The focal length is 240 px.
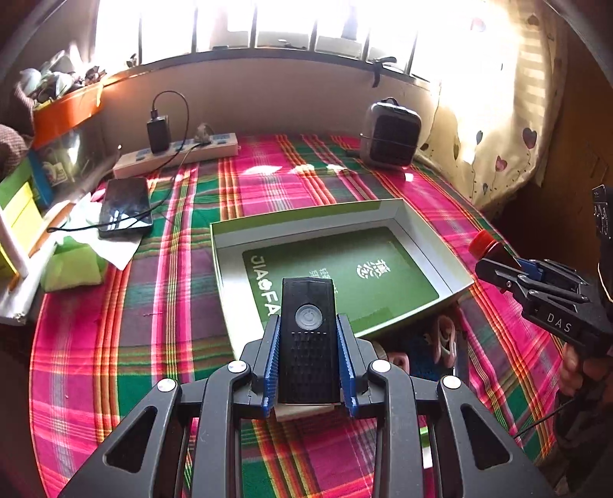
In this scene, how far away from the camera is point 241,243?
248 millimetres

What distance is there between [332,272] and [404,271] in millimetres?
87

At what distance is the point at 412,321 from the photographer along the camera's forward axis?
0.634 ft

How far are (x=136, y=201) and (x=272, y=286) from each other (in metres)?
0.24

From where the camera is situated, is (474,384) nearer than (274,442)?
No

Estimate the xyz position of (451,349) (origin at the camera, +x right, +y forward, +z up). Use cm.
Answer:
(13.3, 17.5, -8.2)

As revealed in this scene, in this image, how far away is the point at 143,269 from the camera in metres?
0.21

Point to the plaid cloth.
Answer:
(96, 345)

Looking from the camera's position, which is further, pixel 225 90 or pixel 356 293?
pixel 225 90

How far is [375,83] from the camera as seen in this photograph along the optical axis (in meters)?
0.47

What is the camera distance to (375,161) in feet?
1.40

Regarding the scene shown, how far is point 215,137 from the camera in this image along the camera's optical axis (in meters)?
0.41

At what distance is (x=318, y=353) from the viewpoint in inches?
3.99

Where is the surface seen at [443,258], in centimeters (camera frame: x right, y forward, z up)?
(16.4, 24.6, 0.3)

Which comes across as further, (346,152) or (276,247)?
(346,152)

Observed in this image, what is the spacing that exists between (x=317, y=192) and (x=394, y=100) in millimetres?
293

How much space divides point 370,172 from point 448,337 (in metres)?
0.34

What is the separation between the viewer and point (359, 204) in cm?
27.2
